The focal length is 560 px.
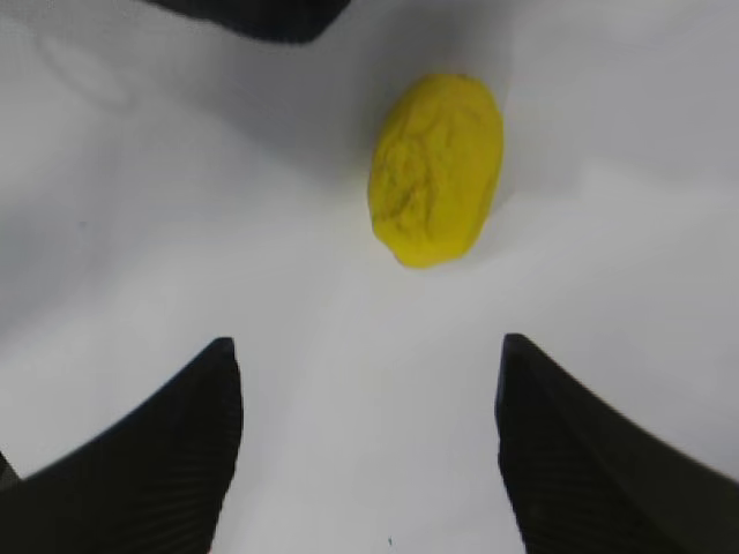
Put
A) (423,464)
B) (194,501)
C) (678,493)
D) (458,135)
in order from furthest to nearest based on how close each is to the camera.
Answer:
(423,464), (458,135), (194,501), (678,493)

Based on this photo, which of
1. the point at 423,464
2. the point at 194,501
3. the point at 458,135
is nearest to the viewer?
the point at 194,501

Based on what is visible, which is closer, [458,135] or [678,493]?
[678,493]

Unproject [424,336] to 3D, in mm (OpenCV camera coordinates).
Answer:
(24, 37, 259)

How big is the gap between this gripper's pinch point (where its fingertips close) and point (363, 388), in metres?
0.14

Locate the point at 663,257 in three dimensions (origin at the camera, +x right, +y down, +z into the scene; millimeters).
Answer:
(133, 1, 261)

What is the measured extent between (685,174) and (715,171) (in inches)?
0.54

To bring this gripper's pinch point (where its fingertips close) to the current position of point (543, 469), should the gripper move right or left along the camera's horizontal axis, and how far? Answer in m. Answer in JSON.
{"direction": "right", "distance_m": 0.029}

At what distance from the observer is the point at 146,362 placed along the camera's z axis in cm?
25.1

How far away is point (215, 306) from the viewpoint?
0.25 metres

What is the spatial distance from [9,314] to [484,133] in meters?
0.21

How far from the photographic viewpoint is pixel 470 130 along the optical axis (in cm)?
20.1

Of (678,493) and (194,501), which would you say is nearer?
(678,493)

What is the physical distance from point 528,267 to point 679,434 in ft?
0.38

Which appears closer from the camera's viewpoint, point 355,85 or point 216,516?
point 216,516

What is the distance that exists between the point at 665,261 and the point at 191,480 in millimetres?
239

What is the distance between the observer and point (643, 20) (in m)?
0.23

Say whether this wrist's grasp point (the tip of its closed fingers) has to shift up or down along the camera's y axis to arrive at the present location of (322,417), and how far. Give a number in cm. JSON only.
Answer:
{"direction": "down", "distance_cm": 5.0}

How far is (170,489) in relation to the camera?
80mm

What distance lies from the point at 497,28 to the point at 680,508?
0.21m

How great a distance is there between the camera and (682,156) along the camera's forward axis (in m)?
0.25

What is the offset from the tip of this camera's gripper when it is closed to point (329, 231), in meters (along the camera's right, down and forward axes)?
(-0.017, -0.036, 0.125)

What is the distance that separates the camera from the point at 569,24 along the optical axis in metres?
0.23

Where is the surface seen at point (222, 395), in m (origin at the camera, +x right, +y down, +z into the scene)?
(-0.027, 0.025, 0.103)

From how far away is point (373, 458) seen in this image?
272 millimetres

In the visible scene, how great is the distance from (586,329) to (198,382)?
0.21 m

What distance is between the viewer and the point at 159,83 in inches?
8.94
